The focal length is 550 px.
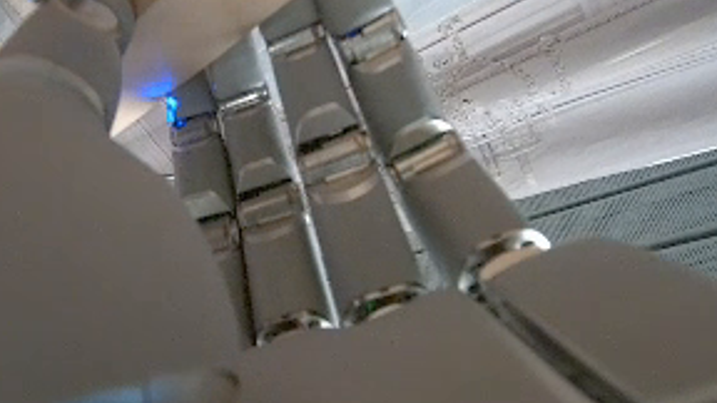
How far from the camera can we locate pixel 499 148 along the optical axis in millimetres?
756

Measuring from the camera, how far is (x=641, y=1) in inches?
25.63

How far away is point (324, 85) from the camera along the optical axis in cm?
11.6

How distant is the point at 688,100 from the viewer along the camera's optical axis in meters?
0.712

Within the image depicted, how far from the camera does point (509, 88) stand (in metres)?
0.691

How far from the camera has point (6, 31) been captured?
2.176 ft

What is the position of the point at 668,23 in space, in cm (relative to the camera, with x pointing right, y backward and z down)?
(28.2, -65.5, -15.9)

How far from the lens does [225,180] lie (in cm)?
12.0

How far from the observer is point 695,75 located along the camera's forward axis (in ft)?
2.266

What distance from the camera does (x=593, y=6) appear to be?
25.77 inches
